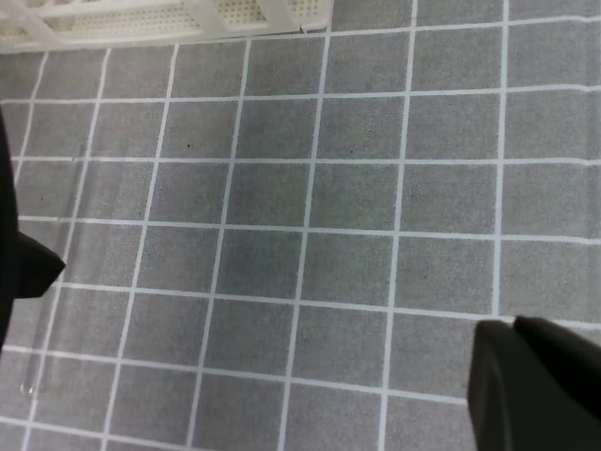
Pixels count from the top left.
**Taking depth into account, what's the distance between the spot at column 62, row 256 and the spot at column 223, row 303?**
10.8 centimetres

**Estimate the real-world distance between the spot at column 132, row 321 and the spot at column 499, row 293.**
19.3 centimetres

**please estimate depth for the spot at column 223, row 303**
30.8 centimetres

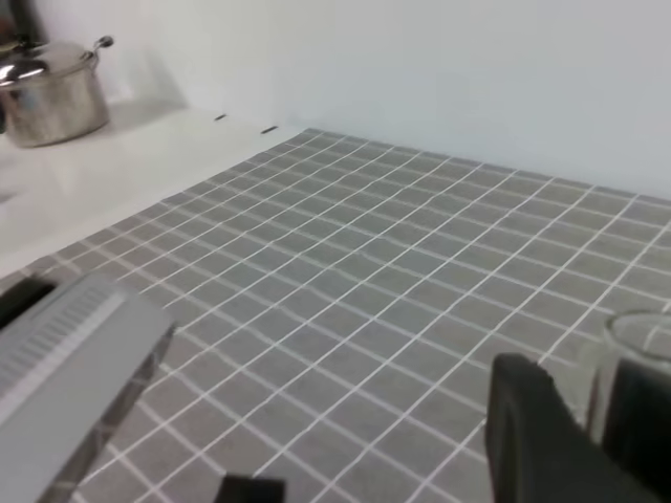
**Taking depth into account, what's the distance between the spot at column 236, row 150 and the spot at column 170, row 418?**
60.2 centimetres

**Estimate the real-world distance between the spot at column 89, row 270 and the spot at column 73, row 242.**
9.5 centimetres

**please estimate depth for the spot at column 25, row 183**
101.2 centimetres

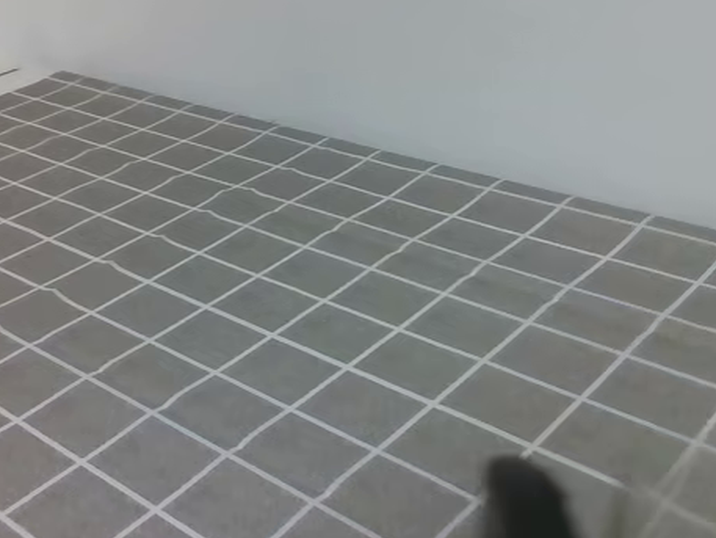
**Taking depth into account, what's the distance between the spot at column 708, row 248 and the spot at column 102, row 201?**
36.6 centimetres

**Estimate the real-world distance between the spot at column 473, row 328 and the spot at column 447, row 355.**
2.7 centimetres

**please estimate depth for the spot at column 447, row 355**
44.5 centimetres

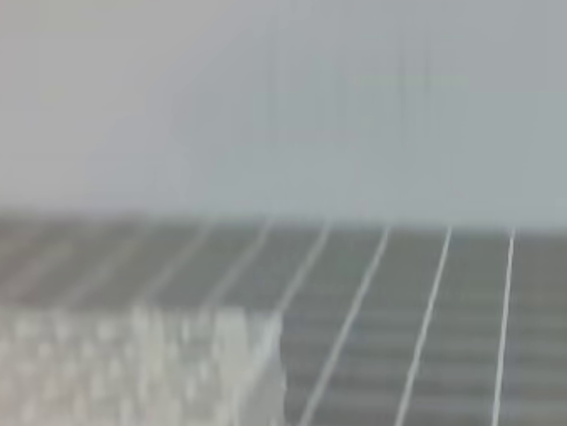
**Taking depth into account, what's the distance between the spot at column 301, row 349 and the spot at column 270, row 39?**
29.0 centimetres

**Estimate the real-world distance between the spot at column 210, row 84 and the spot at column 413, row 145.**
16.6 centimetres

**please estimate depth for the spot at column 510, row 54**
74.8 centimetres

